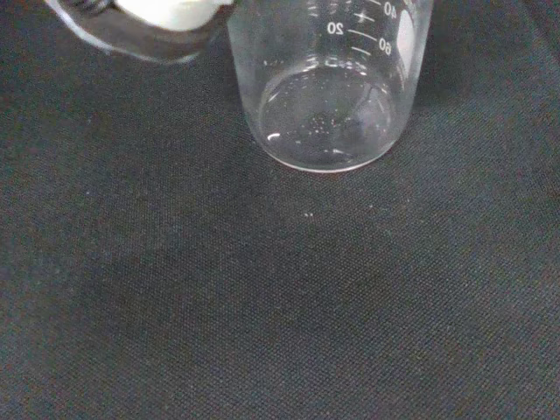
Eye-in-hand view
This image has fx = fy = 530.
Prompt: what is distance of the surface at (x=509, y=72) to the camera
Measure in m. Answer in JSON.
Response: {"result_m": 0.174}

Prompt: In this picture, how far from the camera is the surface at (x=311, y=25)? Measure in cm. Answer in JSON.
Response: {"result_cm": 13.0}

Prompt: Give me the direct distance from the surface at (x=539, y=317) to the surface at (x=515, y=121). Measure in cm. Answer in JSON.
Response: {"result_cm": 6.3}

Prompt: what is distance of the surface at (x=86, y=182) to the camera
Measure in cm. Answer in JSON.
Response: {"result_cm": 16.3}

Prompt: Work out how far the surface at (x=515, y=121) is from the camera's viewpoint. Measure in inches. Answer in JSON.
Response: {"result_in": 6.4}

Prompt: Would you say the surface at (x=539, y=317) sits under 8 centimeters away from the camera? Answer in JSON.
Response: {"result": false}

